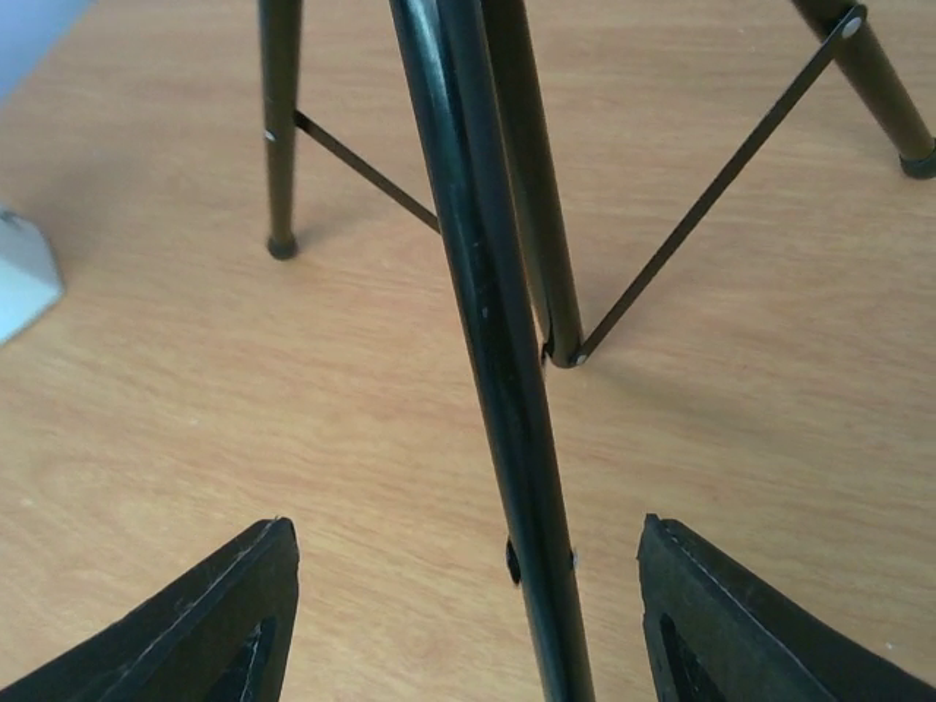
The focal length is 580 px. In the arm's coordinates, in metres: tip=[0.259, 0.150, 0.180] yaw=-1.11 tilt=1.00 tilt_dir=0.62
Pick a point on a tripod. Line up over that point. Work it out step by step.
Tripod: pixel (465, 51)
Where the gripper would land: (509, 583)
Gap right in the picture ~ 0.012 m (as if seen from straight overhead; perspective puts the point's pixel left of the landing spot)
Gap up in the picture ~ 0.064 m
Picture right, in the arm's axes = (cos(yaw), sin(yaw)) = (cos(-1.11), sin(-1.11)) = (0.445, -0.896)
Picture up, in the arm's axes = (-sin(yaw), cos(yaw)) = (0.896, 0.445)
Move = gap right * picture right + gap up * picture up = 0.012 * (0.445, -0.896) + 0.064 * (0.896, 0.445) = (0.063, 0.018) m
Goal = tip + move = (0.259, 0.150) + (0.063, 0.018) = (0.322, 0.168) m
Distance to move = sqrt(0.063**2 + 0.018**2) = 0.066 m
Lined up before moving (within 0.02 m)? 0.066 >= 0.02, so no
